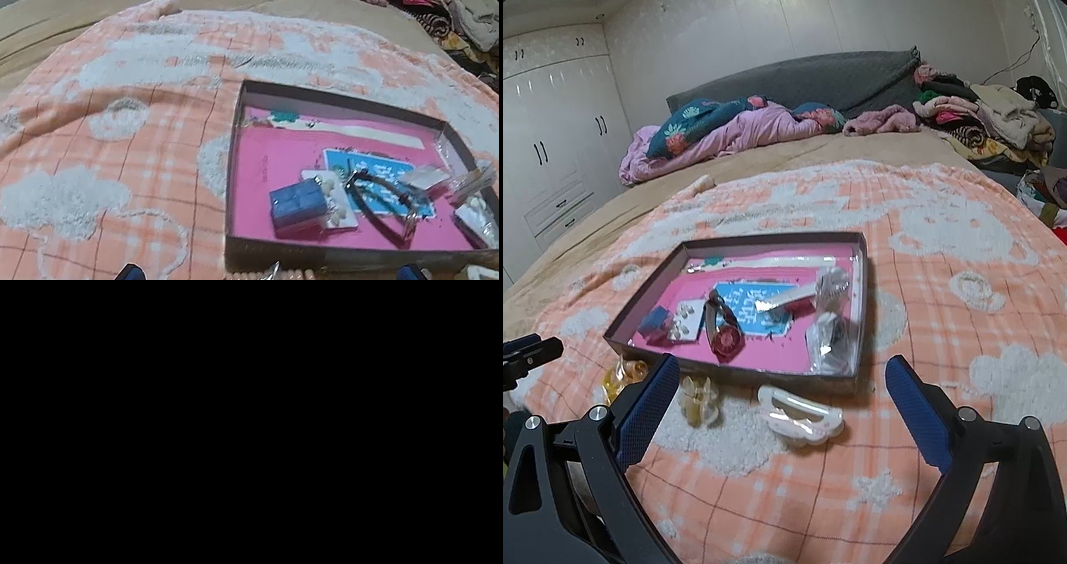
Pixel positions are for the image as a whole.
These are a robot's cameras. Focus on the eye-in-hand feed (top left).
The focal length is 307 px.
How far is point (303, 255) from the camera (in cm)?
20.9
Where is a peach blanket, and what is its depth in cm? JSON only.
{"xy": [71, 177], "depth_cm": 25.4}
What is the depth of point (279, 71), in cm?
47.0
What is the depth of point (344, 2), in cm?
114.0
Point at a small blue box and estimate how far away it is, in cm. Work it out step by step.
Pixel: (297, 206)
Endpoints: (270, 212), (324, 194)
Apparent span = √((324 − 270)² + (212 − 194)²) = 57 px
Physical span ≈ 4.4 cm
Depth = focal length × physical span ÷ apparent span = 307 × 4.4 ÷ 57 = 23.7 cm
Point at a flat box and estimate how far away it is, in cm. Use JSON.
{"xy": [369, 256], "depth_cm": 21.4}
